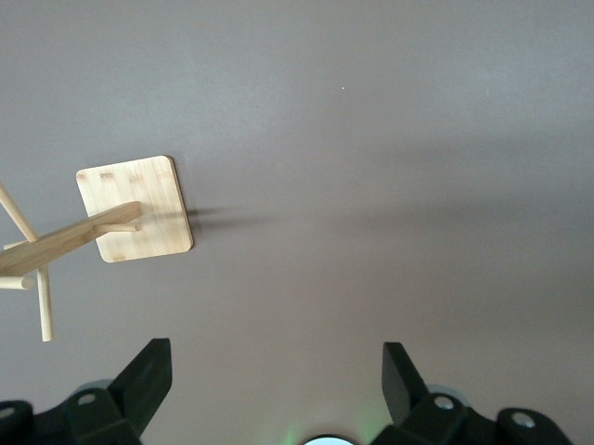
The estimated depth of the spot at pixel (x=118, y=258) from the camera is 61 cm.
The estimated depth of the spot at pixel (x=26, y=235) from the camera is 37 cm.
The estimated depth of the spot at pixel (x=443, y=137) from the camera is 54 cm.
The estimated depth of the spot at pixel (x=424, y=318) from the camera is 62 cm.
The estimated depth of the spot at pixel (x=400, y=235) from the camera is 58 cm.
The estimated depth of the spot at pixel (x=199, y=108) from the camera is 55 cm.
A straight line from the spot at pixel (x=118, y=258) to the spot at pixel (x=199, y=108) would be 29 cm long.
